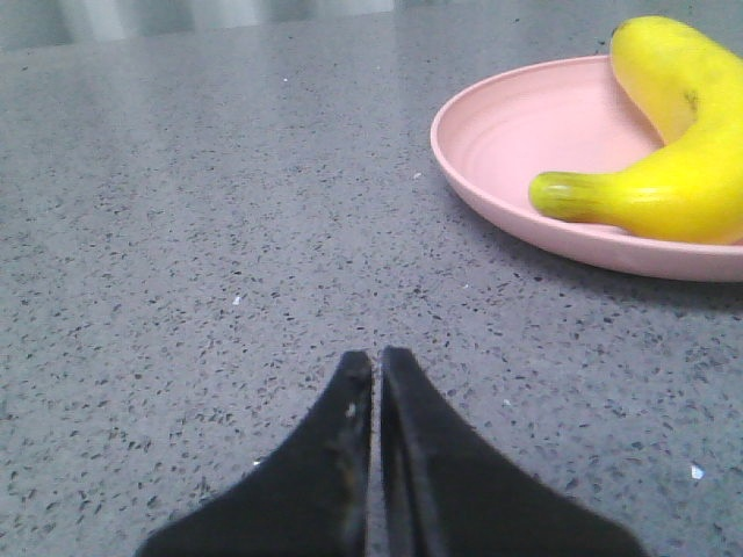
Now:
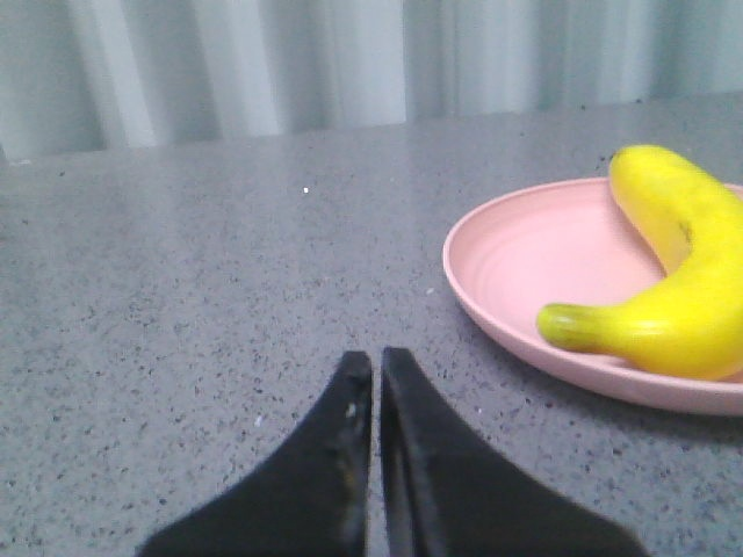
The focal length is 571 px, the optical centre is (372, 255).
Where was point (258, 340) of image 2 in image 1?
[236, 225]
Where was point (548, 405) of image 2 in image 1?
[537, 279]
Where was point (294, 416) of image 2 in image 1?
[275, 297]
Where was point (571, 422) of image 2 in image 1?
[561, 294]
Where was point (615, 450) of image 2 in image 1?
[606, 319]
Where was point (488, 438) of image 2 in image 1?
[474, 311]
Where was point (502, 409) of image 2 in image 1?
[489, 283]
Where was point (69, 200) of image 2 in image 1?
[32, 93]
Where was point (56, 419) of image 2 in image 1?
[25, 303]
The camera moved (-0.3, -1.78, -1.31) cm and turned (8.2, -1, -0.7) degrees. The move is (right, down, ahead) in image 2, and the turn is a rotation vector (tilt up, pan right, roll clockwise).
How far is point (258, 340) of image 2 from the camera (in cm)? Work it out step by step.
Same point in image 1: (236, 225)
Lens distortion: small
With the camera's turn undone = (236, 225) rotated by (-8.2, 1, 0.7) degrees = (246, 305)
Shift in y = 305 - 340 = -35 px
Pixels from centre = 305 - 255 = 50 px
Depth = (focal length * move down - pixels from centre * move ahead) / shift = (571 * (-1.78) - 50 * (-1.31)) / (-35) = (-1016.38 - (-65.5)) / (-35) = -950.88 / (-35) = 27.2 cm
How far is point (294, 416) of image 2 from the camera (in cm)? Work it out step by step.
Same point in image 1: (275, 297)
Lens distortion: small
With the camera's turn undone = (275, 297) rotated by (-8.2, 1, 0.7) degrees = (282, 379)
Shift in y = 379 - 416 = -37 px
Pixels from centre = 379 - 255 = 124 px
Depth = (focal length * move down - pixels from centre * move ahead) / shift = (571 * (-1.78) - 124 * (-1.31)) / (-37) = (-1016.38 - (-162.44)) / (-37) = -853.94 / (-37) = 23.1 cm
